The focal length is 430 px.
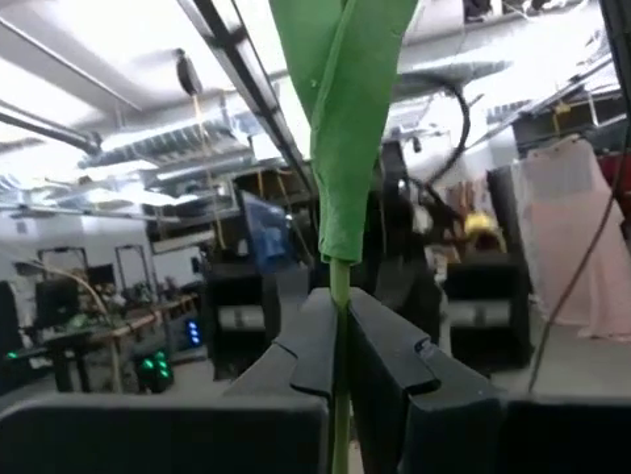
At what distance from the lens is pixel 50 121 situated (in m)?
3.961

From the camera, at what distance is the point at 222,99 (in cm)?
422.1

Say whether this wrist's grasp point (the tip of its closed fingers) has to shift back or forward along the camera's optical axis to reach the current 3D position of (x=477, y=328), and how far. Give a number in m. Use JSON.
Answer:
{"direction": "forward", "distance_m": 0.114}

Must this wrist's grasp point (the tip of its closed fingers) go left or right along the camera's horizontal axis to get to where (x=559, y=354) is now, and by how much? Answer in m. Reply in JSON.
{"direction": "right", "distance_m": 1.966}

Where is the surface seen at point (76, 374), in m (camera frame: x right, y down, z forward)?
(-2.188, 1.260, 3.784)

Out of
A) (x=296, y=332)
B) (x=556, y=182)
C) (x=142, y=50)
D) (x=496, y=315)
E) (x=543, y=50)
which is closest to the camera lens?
(x=296, y=332)

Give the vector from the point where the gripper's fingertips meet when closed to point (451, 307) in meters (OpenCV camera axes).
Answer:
(0.067, 0.018, 0.121)

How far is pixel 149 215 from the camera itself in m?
5.449

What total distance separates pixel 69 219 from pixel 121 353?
1867 mm

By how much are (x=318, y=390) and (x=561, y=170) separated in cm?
428.3

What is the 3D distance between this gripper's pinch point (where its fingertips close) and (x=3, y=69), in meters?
3.970

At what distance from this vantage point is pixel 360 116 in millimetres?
95

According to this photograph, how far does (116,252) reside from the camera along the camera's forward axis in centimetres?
525.7

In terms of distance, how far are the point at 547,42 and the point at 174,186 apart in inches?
175.04

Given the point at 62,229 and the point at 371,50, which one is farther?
the point at 62,229

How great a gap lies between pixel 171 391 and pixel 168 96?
303.0 cm

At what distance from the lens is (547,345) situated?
3735mm

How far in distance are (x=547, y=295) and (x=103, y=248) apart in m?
5.012

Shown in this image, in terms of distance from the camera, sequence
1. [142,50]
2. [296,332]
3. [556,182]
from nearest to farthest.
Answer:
[296,332], [142,50], [556,182]

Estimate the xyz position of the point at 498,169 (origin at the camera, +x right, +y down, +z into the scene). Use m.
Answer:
(2.202, -0.813, 5.197)

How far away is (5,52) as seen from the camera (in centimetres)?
287.6

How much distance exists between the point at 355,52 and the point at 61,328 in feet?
14.427

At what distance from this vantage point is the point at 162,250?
17.718 feet

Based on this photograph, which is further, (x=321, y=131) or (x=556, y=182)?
(x=556, y=182)

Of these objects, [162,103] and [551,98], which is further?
[551,98]

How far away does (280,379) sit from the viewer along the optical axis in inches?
2.45

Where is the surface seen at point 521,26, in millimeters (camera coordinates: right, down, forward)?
(1828, -1866, 3841)
